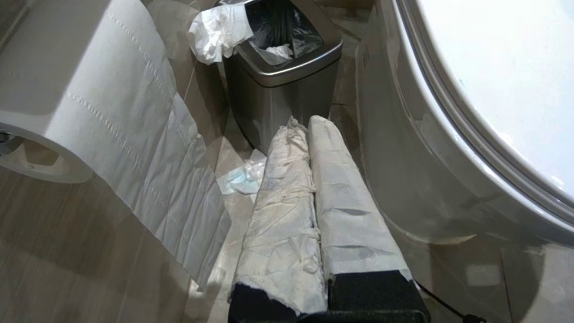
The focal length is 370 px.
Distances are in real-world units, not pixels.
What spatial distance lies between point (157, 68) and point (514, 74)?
342 millimetres

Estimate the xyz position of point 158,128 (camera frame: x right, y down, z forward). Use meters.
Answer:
(-0.092, -0.023, 0.255)

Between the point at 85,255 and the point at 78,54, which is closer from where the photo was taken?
the point at 78,54

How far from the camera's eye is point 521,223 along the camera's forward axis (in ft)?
1.205

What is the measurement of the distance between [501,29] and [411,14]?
3.98 inches

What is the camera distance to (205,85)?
69.3 cm

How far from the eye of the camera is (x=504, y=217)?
0.386 metres

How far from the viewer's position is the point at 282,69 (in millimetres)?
578

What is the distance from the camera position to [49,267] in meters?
0.306

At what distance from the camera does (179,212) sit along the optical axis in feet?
1.062

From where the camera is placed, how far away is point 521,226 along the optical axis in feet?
1.230

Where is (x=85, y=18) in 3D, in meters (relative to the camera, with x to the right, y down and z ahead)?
(-0.105, -0.074, 0.183)

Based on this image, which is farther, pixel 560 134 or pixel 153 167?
pixel 560 134

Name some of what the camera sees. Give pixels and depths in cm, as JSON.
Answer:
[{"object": "toilet roll", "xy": [72, 85], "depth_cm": 17.1}]

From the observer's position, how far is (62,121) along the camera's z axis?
166 mm

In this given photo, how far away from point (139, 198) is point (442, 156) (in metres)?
0.324

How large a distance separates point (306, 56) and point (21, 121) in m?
0.485

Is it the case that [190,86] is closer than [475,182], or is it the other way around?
[475,182]
